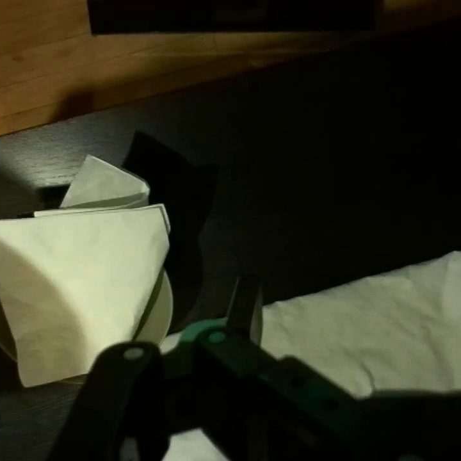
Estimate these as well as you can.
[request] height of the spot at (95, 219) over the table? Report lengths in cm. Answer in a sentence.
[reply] Its height is 9.8 cm.
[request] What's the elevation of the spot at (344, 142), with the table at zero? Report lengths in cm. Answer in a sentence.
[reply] Its height is 0.0 cm.
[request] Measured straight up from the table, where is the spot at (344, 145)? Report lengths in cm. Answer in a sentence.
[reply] Its height is 0.0 cm.
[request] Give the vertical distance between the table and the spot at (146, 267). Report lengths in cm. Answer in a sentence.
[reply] Its height is 8.5 cm.
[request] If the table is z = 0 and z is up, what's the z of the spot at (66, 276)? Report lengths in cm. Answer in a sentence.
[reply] Its height is 7.8 cm.
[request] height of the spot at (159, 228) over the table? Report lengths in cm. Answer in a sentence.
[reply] It's 9.6 cm up.
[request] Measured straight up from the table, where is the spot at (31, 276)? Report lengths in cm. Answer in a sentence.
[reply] It's 7.5 cm up.
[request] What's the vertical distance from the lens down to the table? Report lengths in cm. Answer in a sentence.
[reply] The camera is at 50.6 cm.
